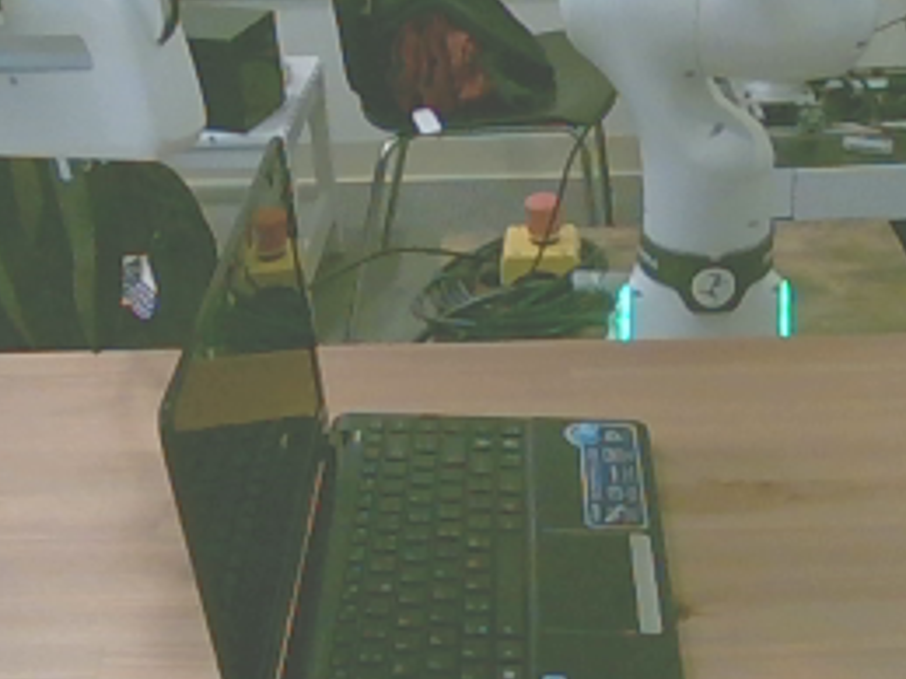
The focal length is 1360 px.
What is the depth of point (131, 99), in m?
0.572
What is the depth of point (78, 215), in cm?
62.4
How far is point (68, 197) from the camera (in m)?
0.622
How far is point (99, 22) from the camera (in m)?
0.561
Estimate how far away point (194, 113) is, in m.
0.589
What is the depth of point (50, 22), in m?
0.574
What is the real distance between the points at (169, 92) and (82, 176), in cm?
6.8
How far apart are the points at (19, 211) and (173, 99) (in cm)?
13.7
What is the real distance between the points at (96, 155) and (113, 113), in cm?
3.8
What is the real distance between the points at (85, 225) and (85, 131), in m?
0.051
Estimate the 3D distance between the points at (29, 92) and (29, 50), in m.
0.018
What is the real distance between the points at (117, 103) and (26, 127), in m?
0.057
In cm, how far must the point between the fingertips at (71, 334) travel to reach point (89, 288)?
4.4
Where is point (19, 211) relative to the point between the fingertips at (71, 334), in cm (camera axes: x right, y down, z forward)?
-2.2, -5.9, -1.0
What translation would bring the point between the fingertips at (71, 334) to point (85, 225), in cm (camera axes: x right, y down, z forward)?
2.3, -4.6, -5.2
